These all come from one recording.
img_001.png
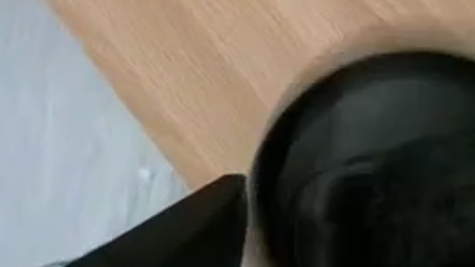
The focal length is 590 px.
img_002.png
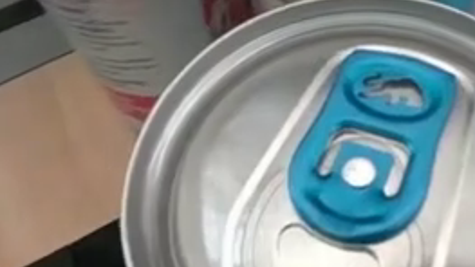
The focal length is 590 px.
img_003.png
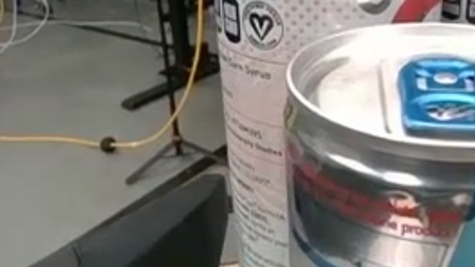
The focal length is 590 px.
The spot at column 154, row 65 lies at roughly 3.278 m from the camera.
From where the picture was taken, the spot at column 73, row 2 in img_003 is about 4.398 m away.
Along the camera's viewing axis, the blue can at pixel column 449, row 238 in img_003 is 0.076 m out.
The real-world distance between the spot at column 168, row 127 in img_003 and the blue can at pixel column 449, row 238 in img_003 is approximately 2.550 m.
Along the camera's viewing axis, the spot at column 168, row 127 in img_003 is 2.607 m out.
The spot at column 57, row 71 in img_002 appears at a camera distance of 0.260 m.
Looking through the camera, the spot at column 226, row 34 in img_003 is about 0.137 m away.
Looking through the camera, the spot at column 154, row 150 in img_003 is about 2.440 m away.
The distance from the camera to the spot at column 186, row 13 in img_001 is 0.261 m.
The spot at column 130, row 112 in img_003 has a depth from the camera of 2.766 m.
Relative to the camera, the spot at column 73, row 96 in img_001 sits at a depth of 0.418 m.
